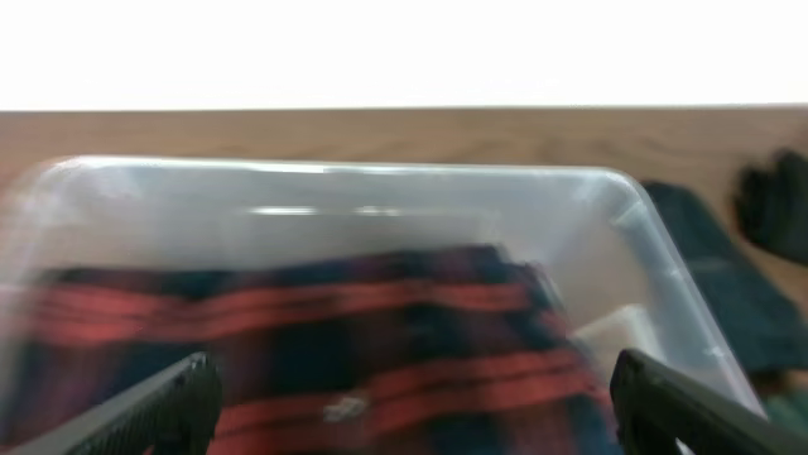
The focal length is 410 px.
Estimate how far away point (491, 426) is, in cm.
18.9
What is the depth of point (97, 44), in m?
0.392
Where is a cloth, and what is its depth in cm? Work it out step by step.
Location: (397, 353)
Endpoints: (23, 350), (576, 350)
Span in the image = 576 - 23 = 553 px
True span: about 28.4 cm
Depth = focal length * true span / span in the image = 410 * 28.4 / 553 = 21.1 cm
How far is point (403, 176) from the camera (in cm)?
27.5
